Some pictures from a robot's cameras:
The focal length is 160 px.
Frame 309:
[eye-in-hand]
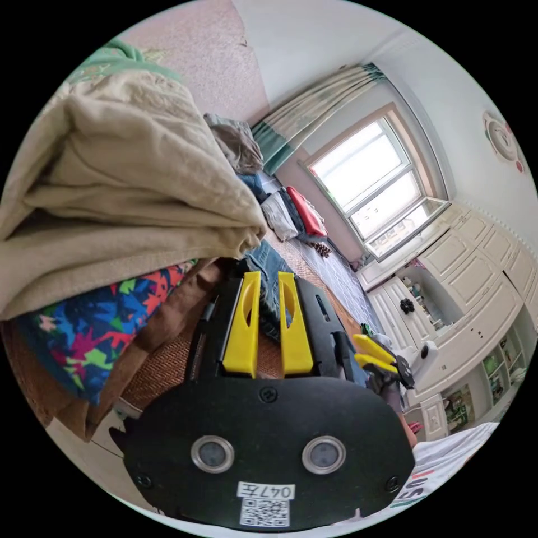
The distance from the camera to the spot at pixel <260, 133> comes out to seven feet.
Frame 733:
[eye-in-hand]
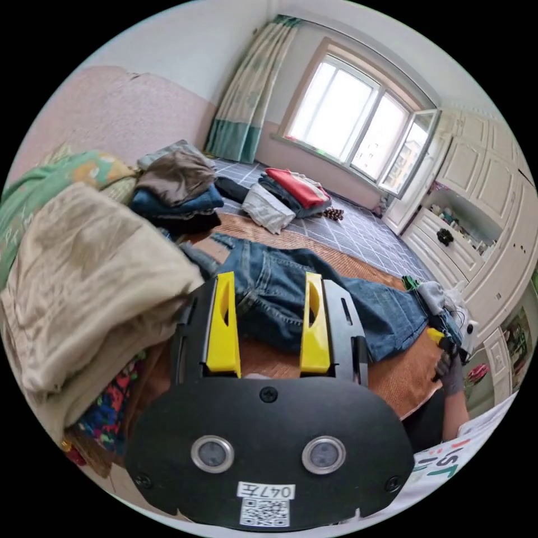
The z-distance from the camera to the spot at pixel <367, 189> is eight feet.
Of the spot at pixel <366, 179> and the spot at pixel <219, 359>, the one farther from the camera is the spot at pixel <366, 179>.
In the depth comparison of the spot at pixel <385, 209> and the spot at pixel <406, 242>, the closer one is the spot at pixel <406, 242>.
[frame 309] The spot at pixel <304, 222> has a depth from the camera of four feet.
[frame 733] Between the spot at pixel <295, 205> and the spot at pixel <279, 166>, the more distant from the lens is the spot at pixel <279, 166>.
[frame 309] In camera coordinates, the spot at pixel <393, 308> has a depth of eight feet.
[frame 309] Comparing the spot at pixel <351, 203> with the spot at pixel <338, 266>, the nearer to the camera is the spot at pixel <338, 266>.
